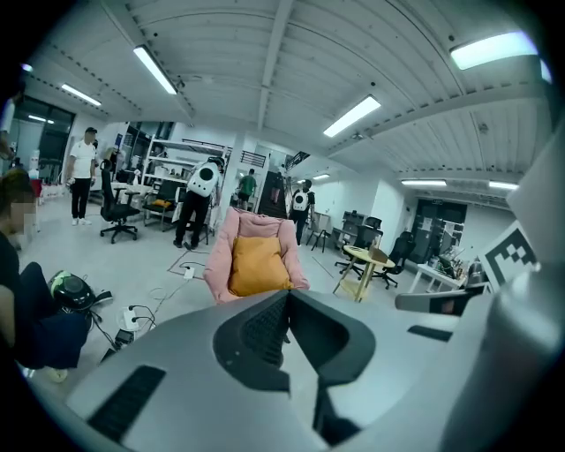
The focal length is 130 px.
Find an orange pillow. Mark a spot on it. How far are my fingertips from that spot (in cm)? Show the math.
Where the fingertips would meet: pixel (293, 287), depth ~ 11.0 cm
Orange pillow: pixel (258, 267), depth ~ 79.4 cm
Ahead = object depth - fingertip depth = 79.4 - 11.0 = 68.4 cm
Right of the fingertips ~ -17.1 cm
Down from the fingertips ~ 20.7 cm
Straight-line distance = sqrt(ahead**2 + right**2 + down**2) = sqrt(68.4**2 + (-17.1)**2 + 20.7**2) = 73.5 cm
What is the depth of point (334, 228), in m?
4.149
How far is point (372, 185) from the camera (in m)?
3.328
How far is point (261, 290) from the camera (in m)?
0.717
